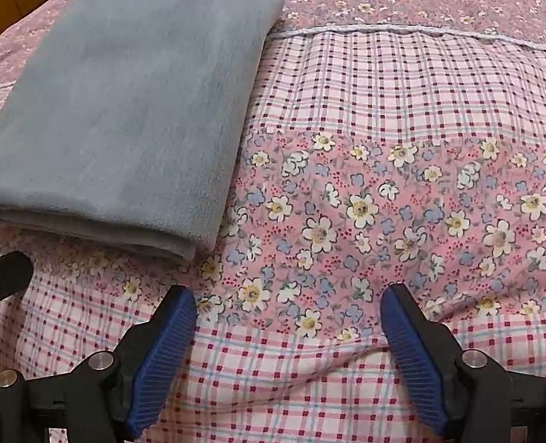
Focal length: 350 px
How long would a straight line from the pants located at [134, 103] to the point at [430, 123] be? about 0.117 m
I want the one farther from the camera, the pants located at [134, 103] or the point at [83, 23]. the point at [83, 23]
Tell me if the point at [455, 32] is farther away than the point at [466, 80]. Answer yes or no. yes
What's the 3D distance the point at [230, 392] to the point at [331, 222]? about 0.064 m
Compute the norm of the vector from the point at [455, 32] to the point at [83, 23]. about 0.211 m
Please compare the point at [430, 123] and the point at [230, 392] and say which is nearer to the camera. the point at [230, 392]
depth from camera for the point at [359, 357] about 0.098 m
